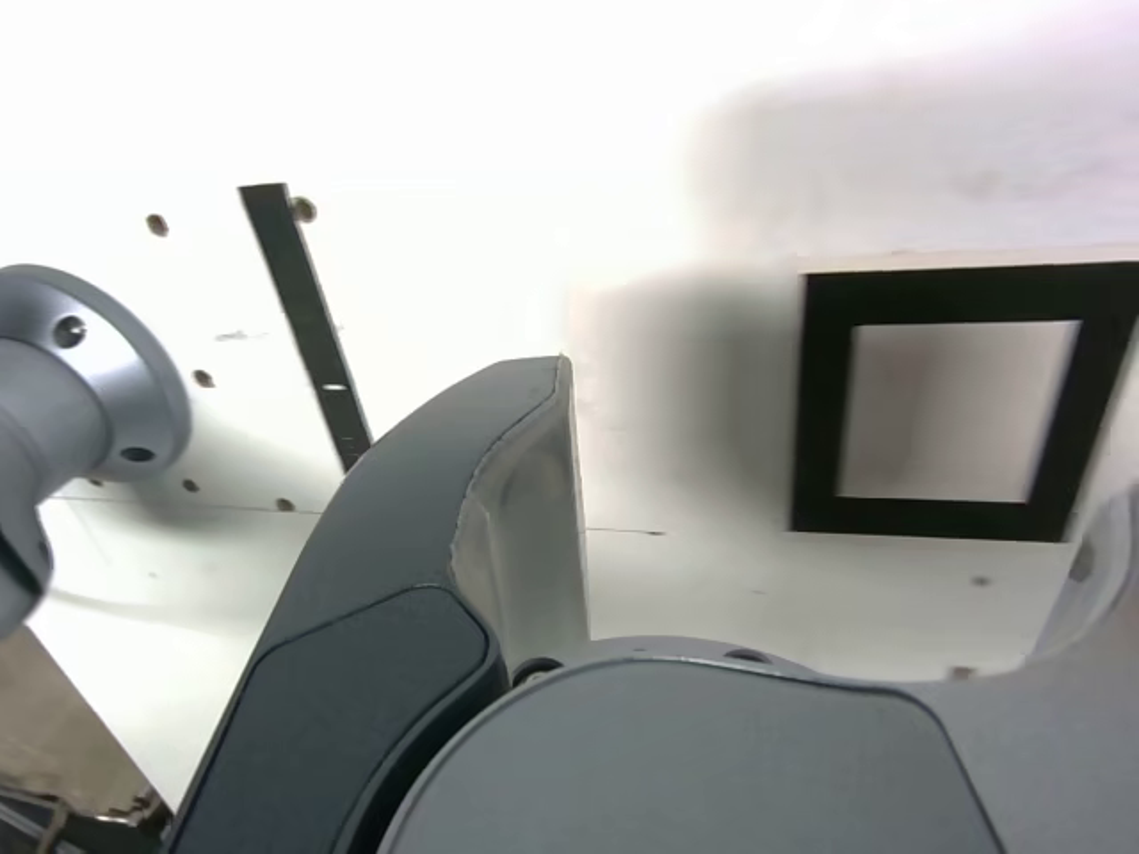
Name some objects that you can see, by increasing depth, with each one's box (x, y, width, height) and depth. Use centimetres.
black square frame: [790, 262, 349, 281]; 20.2 cm
black strip: [808, 262, 331, 64]; 20.5 cm
black strip: [1029, 313, 106, 226]; 20.9 cm
black strip: [792, 285, 60, 245]; 22.9 cm
black strip: [240, 183, 132, 288]; 25.3 cm
black strip: [796, 496, 254, 45]; 26.2 cm

